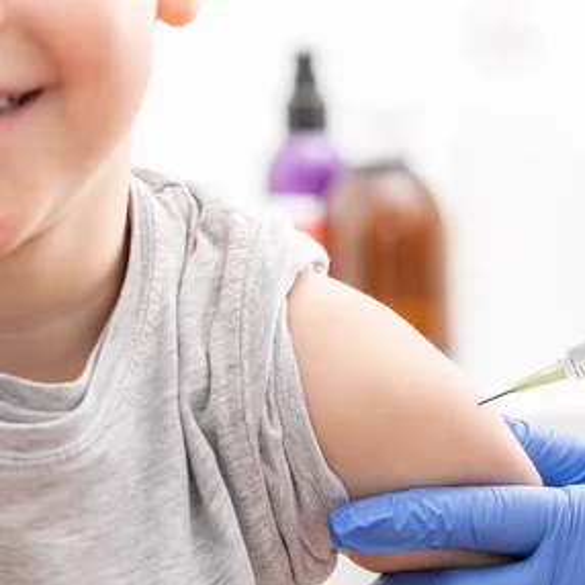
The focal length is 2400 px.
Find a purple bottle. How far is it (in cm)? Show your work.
Position in the image: (305, 156)
Endpoints: (305, 232), (307, 52)
Apparent span = √((307 - 305)² + (232 - 52)²) = 180 px
Real span ≈ 9.3 cm
Depth = focal length × real span / apparent span = 2400 × 9.3 / 180 = 124.0 cm
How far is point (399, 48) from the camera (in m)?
1.364
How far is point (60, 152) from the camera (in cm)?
74.3
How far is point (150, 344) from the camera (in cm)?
78.8
